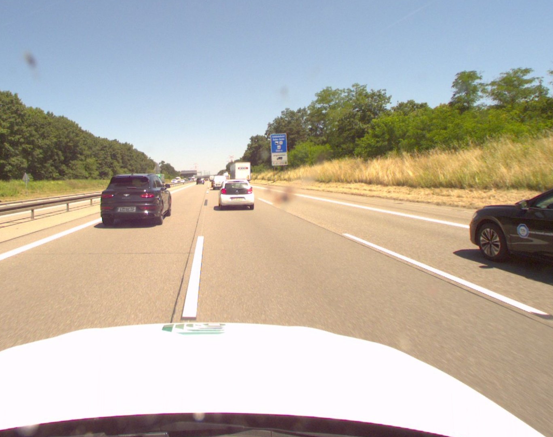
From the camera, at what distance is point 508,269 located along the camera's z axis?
698 cm

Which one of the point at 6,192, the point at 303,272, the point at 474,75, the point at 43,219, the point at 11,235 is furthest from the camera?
the point at 6,192

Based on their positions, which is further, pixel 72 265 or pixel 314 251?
pixel 314 251

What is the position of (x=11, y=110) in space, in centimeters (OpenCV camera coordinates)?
(-5143, -2045, 6594)

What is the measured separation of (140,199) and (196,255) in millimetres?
3302

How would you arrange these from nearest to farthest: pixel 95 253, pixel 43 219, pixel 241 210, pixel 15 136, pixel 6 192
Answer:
pixel 95 253
pixel 43 219
pixel 241 210
pixel 6 192
pixel 15 136

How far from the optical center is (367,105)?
54.1 m

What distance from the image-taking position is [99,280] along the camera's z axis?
221 inches

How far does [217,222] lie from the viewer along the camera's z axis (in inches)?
514

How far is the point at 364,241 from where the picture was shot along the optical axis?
9.46 meters

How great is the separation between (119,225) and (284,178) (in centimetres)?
5937

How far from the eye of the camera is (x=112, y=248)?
8.04 meters

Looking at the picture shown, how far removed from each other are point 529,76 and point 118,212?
124ft

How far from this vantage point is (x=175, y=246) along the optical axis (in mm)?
8379

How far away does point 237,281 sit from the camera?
576 cm

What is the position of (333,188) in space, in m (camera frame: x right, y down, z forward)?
(4.90, -2.85, 38.28)

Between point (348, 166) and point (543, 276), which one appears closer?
point (543, 276)

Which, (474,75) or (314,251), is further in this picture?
(474,75)

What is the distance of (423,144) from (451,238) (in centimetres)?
3239

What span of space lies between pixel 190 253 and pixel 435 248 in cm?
481

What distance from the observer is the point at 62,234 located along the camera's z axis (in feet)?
33.0

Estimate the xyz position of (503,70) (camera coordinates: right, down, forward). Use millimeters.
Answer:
(18269, -12297, 36414)

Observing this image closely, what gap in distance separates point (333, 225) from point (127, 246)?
6266mm
